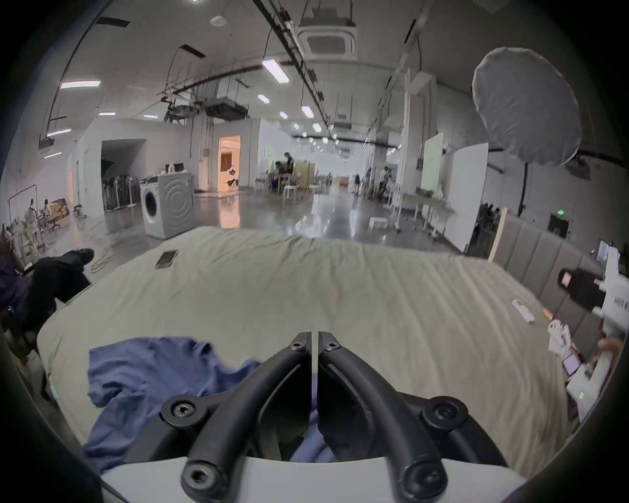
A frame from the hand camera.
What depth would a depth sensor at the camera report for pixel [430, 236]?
316 cm

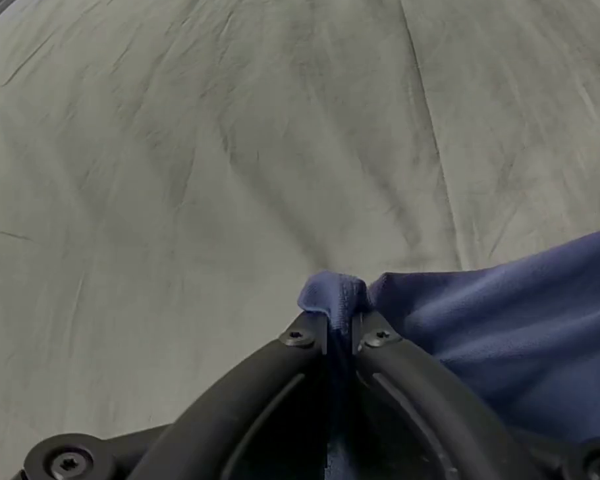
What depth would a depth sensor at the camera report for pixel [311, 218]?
19 cm

